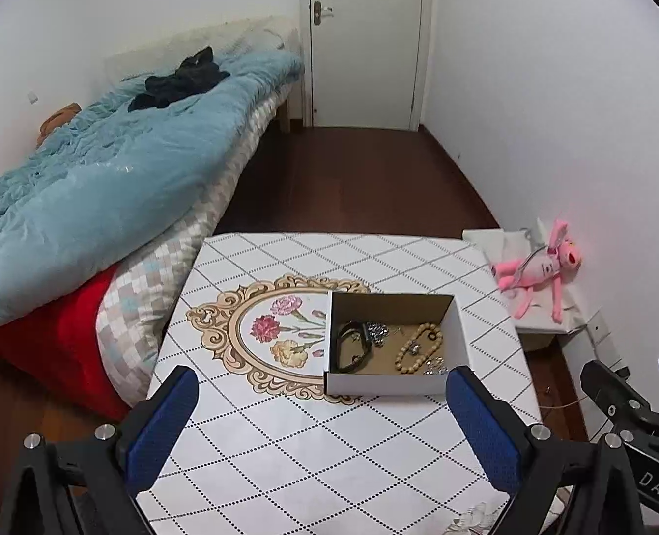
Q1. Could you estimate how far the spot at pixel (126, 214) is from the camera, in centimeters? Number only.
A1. 44.4

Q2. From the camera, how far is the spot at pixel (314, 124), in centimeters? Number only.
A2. 222.9

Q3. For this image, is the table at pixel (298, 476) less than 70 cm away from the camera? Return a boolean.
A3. True

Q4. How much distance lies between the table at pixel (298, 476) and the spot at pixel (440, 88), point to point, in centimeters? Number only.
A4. 224.8

